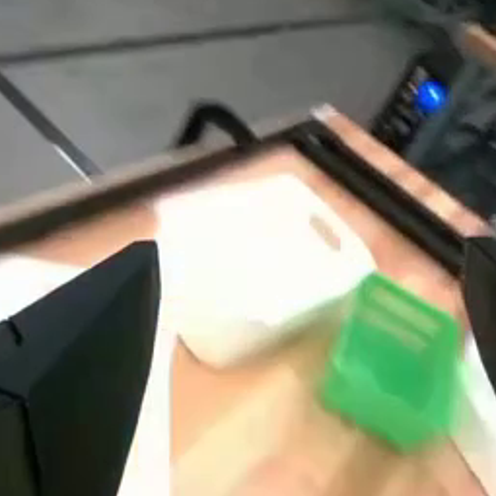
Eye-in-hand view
what depth is the green basket at
Report lengths in m. Answer: Close to 0.525 m.
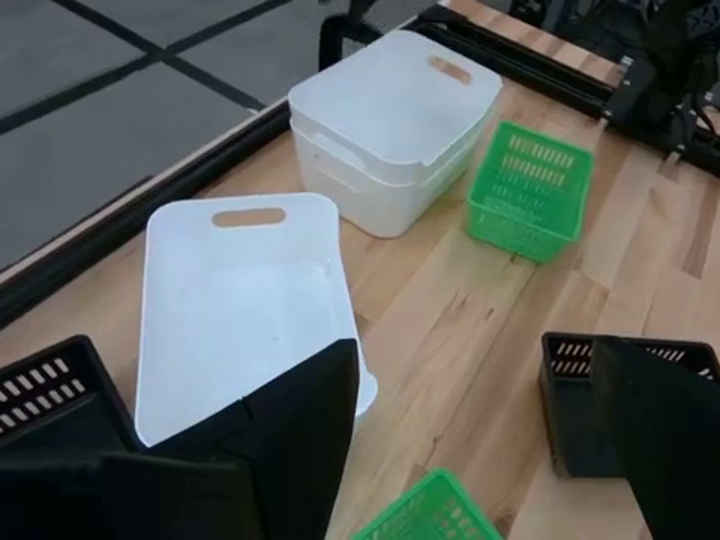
what depth is the black basket at pixel column 581, row 447 at
Report lengths in m. Answer: Close to 0.396 m.
